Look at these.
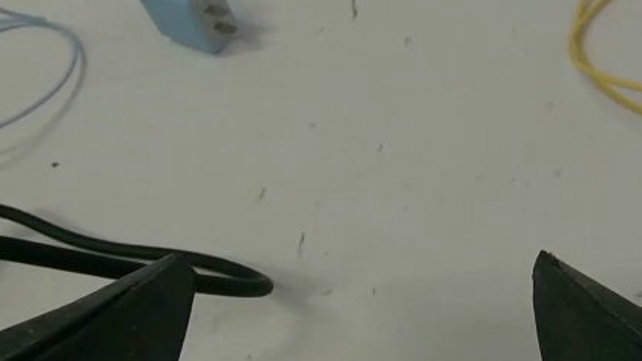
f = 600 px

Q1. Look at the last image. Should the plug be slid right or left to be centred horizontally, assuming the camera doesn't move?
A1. Right

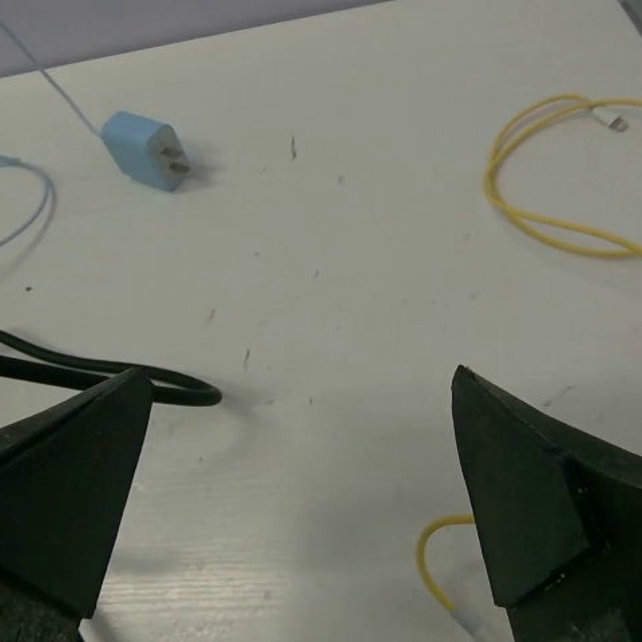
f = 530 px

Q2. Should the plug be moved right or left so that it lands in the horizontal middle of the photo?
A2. Right

